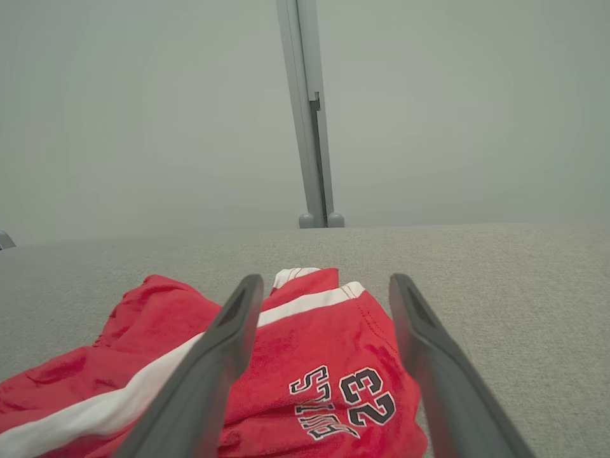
straight-line distance the garment at (295,356) to the lettering at (358,416) (centimeters): 5.0
straight-line distance the spot at pixel (567,92) to the spot at pixel (569,229) (centimeters): 35.1
the garment at (295,356) depth from viewpoint (centimeters): 19.0
camera depth of the lettering at (358,416) (centimeters): 16.7
true distance the spot at pixel (275,81) to the spot at pixel (247,331) (centimeters): 65.3
